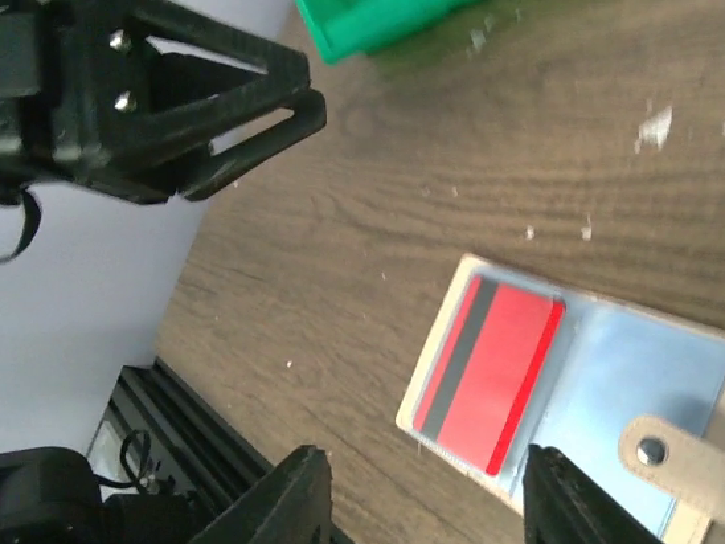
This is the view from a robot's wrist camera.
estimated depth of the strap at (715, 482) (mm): 171
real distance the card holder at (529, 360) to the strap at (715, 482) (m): 0.09
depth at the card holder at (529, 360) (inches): 9
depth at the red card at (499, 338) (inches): 10
